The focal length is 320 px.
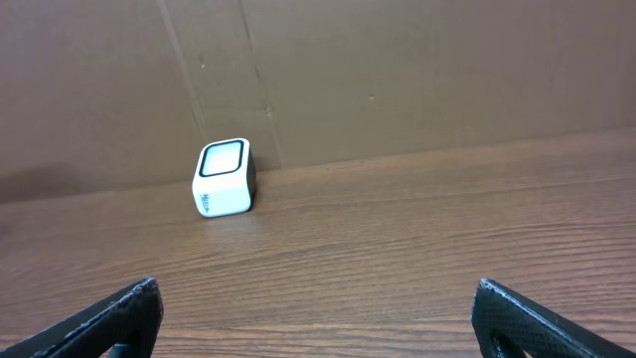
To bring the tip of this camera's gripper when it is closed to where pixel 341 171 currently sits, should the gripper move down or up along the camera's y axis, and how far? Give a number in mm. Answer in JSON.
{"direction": "up", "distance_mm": 46}

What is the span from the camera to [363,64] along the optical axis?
54.8 centimetres

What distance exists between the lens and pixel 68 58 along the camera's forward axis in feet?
2.00

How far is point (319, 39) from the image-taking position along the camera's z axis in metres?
0.54

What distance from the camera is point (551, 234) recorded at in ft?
1.15

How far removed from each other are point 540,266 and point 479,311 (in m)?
0.29

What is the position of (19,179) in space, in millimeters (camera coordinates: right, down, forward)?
(-697, 5, 753)

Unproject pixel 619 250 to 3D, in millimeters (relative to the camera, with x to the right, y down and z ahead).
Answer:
(299, 71, 314)

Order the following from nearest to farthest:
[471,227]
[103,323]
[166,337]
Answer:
1. [103,323]
2. [166,337]
3. [471,227]

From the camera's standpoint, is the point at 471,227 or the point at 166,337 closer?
the point at 166,337

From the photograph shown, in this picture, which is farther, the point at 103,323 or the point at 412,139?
the point at 412,139

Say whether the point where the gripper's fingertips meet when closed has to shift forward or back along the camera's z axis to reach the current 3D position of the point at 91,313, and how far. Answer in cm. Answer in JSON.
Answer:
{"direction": "back", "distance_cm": 2.5}

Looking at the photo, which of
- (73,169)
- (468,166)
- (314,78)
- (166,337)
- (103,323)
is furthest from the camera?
(73,169)

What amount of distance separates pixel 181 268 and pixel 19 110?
579mm

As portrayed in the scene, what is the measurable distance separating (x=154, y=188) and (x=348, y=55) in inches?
18.90

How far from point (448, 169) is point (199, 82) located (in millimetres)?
467

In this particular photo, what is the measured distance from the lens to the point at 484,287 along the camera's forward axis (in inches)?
3.52

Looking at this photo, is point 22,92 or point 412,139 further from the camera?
point 22,92

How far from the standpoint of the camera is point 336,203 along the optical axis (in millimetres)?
491

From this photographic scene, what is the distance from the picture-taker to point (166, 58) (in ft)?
1.92

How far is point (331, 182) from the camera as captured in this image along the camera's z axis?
1.823ft

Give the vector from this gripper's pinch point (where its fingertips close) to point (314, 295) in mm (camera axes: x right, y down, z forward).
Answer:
(-1, 88, 239)

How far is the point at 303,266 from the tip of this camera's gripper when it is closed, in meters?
0.29

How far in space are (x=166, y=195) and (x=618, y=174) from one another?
0.73 metres

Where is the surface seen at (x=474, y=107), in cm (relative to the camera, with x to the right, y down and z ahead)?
(27.6, -12.1, 55.6)

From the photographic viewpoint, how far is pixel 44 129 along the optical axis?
2.252ft

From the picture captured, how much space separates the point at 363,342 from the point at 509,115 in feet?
1.56
